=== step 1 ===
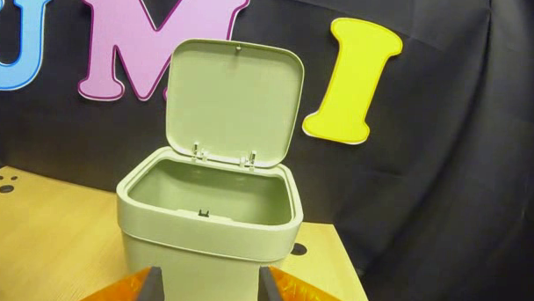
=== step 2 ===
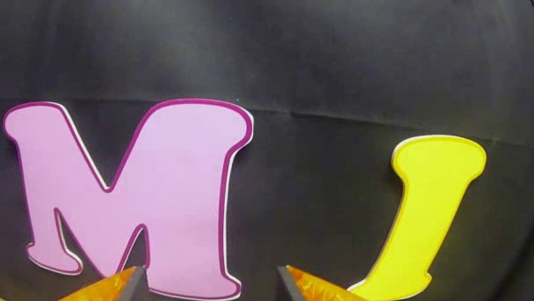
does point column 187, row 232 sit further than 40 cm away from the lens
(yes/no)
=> No.
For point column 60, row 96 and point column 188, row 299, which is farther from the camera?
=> The more distant is point column 188, row 299.
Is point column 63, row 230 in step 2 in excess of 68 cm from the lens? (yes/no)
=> No.
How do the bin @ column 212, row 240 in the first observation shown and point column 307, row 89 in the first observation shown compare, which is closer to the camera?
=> Going with the bin @ column 212, row 240 in the first observation shown.
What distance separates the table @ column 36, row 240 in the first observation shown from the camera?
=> The camera is 43.1 cm from the table @ column 36, row 240 in the first observation shown.
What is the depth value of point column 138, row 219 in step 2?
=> The camera is 29.1 cm from point column 138, row 219 in step 2.
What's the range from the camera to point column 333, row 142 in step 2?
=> I'd estimate 28.9 cm.
